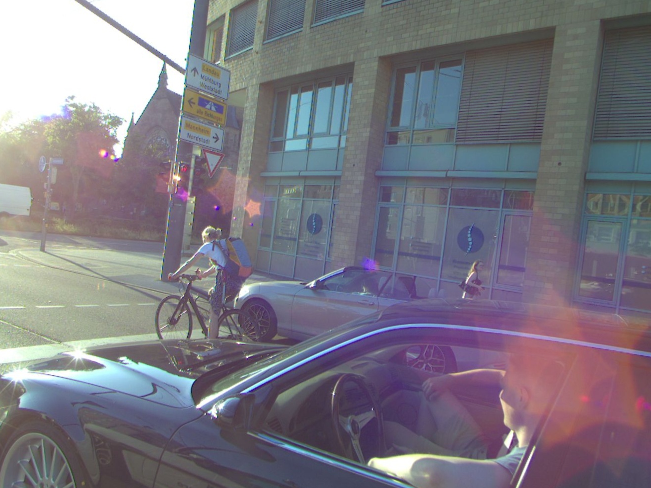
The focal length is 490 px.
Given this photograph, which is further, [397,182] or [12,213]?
[12,213]

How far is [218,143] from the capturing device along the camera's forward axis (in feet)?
45.3

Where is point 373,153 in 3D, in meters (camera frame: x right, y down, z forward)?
(1.40, -2.57, 14.63)

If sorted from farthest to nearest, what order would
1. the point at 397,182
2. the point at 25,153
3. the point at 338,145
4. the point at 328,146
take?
the point at 25,153 > the point at 328,146 > the point at 338,145 > the point at 397,182

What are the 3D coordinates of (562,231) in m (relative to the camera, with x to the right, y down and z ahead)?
(5.21, -0.27, 11.30)

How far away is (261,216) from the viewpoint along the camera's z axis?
18657mm

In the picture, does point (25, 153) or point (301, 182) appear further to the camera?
point (25, 153)

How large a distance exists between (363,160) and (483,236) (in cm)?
399

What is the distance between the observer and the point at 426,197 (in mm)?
15337

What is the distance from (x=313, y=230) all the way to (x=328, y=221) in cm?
80

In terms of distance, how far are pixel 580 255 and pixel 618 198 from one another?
5.64ft

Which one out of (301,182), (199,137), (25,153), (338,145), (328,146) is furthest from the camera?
(25,153)

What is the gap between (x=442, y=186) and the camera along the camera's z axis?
45.0 feet

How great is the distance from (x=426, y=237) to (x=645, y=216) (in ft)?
18.6

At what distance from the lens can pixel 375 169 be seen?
14.8 m

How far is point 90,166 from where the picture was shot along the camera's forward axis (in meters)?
48.9

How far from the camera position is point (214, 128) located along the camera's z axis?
13637 mm

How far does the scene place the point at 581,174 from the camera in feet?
36.6

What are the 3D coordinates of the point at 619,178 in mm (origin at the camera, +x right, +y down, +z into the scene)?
(6358, -1369, 11185)

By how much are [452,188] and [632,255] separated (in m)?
4.35

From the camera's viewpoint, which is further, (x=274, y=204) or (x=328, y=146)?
(x=328, y=146)

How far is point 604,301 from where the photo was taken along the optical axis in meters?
11.5

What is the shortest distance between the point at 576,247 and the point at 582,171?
1.67 meters
